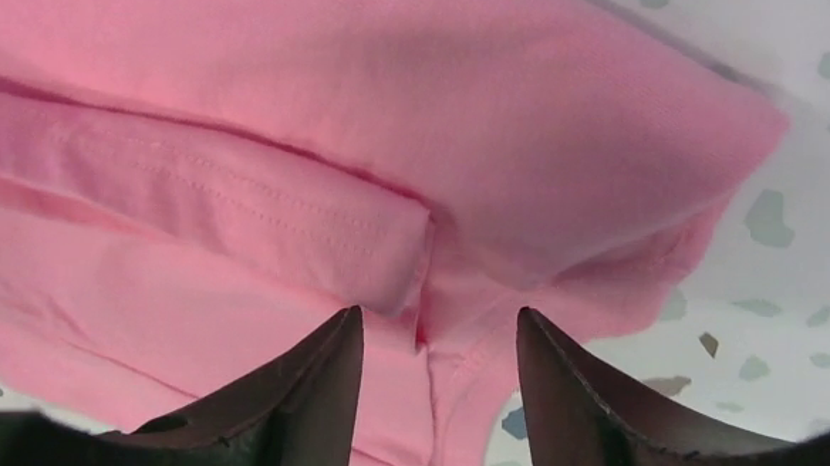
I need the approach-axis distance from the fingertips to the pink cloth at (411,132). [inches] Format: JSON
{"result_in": 0.9}

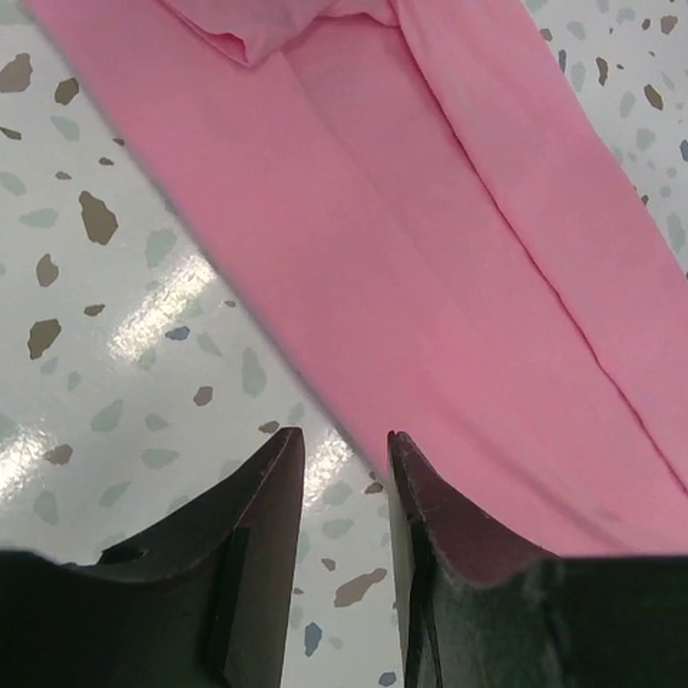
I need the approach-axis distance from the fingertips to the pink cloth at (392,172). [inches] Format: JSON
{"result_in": 7.9}

